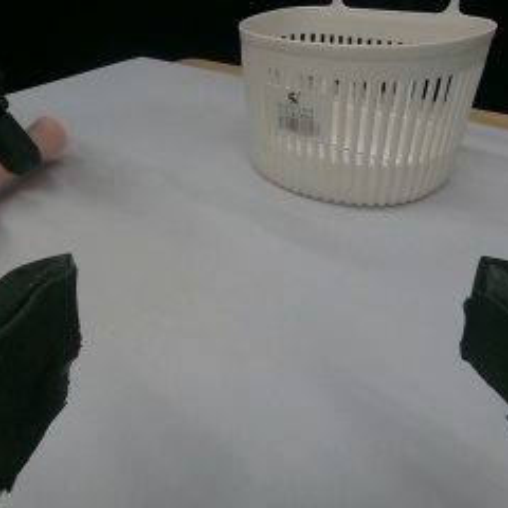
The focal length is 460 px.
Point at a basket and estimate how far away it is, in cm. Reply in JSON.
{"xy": [363, 75], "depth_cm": 24.8}
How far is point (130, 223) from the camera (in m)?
0.303
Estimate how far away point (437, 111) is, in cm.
26.6
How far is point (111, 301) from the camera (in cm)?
24.0
